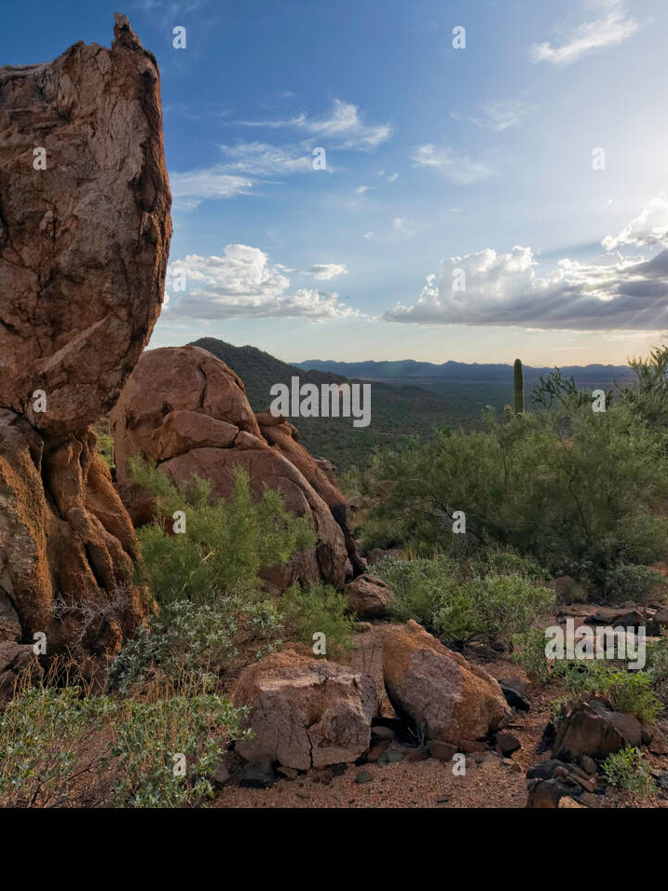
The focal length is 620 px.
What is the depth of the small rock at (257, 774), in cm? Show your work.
Edges: (238, 774), (275, 774)
Actual size ~ 30.0 cm
Size in the image = 275 - 238 = 37 px
Distance = focal length * actual size / size in the image = 620 * 30.0 / 37 = 502.7 cm
